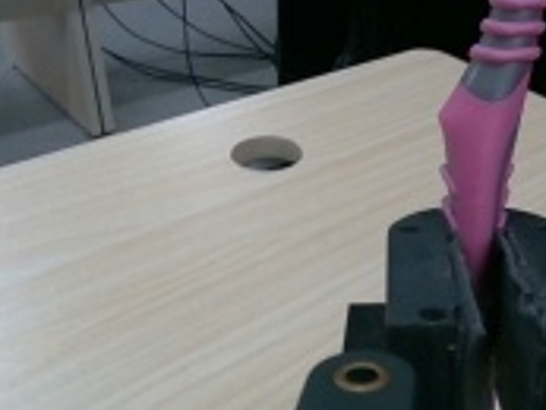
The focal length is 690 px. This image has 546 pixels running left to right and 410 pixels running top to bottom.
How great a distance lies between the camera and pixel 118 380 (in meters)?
0.33

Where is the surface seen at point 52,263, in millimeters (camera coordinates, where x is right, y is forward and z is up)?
(-116, 400, -32)

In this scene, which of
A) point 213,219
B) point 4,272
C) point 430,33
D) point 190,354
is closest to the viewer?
point 190,354

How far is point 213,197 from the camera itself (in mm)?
451

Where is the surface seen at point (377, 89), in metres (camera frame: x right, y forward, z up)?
(0.092, 0.591, 0.100)

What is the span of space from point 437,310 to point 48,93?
196.3 cm

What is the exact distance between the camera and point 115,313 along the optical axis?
36.5cm

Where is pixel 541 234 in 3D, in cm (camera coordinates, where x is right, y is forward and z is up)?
(3.7, 9.0, -0.4)

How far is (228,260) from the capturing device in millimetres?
398

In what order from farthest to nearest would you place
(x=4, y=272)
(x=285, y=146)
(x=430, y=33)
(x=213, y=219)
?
1. (x=430, y=33)
2. (x=285, y=146)
3. (x=213, y=219)
4. (x=4, y=272)

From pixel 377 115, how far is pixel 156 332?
27.7 centimetres

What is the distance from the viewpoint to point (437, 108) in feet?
1.84

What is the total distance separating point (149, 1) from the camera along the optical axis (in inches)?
92.03

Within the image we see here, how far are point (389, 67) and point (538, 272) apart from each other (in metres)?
0.57

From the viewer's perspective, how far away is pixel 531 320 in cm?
7.5

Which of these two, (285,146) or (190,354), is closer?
(190,354)

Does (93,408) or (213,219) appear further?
(213,219)

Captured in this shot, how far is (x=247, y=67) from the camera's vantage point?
2.05 meters

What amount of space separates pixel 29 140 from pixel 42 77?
0.717 ft

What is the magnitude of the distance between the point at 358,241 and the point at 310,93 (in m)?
0.21

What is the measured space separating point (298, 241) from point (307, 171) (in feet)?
0.26

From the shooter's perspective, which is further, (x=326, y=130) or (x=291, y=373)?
(x=326, y=130)

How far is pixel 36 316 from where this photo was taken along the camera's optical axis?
0.36 m
